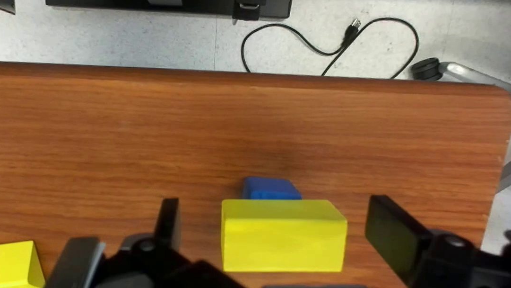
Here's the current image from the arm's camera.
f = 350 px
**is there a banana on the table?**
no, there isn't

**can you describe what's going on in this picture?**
a black gripper with its fingers apart is over a brown wood-look table, with a yellow block between the fingers and a blue one just behind it. another yellow block is partly in view at the bottom left. past the table edge there's a pale speckled floor with a black cable and plug lying on it.

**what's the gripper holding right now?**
nothing, it's open

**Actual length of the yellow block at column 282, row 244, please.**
Probably 56 mm.

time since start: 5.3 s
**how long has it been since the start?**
it's been 5.3 seconds since the start.

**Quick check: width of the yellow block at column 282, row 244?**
34 mm wide.

